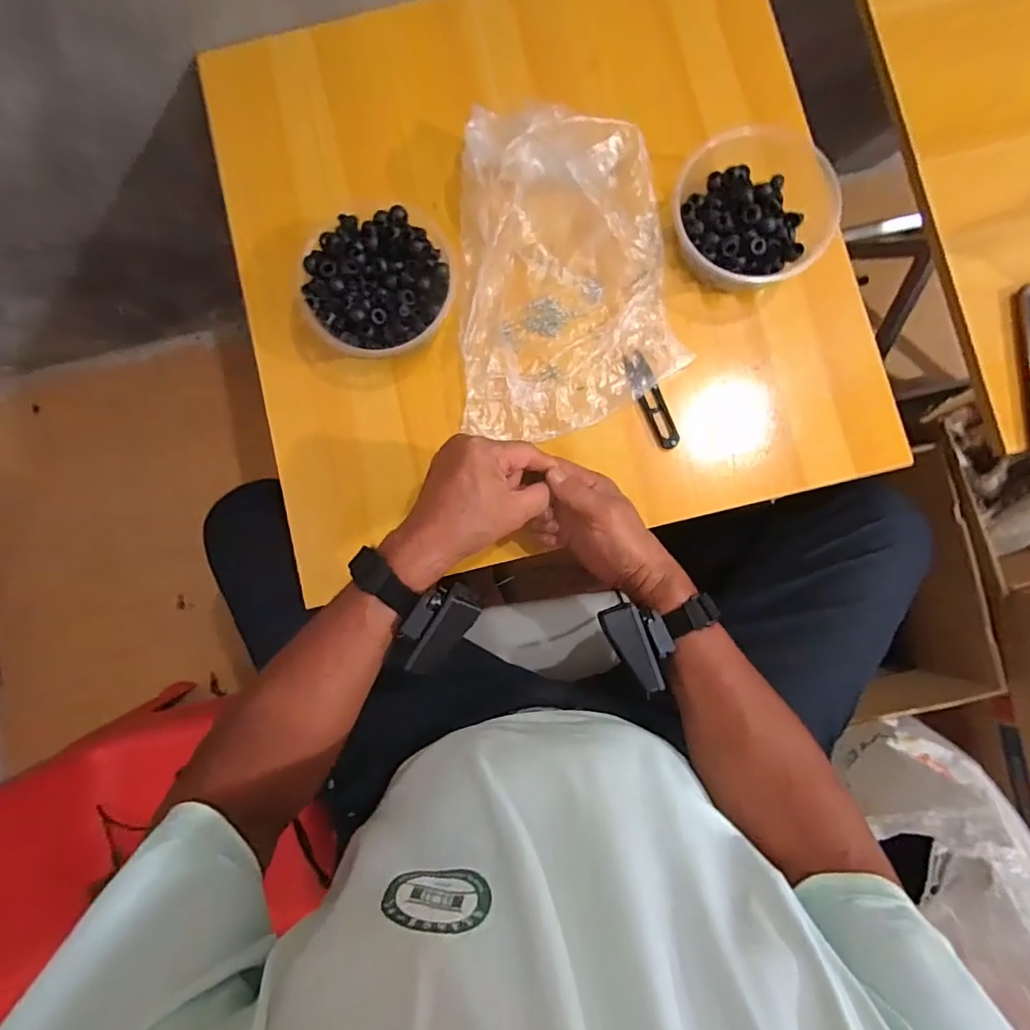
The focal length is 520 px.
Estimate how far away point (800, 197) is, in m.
0.47
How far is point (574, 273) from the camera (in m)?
0.45
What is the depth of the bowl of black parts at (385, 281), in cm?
49.5
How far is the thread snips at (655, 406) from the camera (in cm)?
50.4
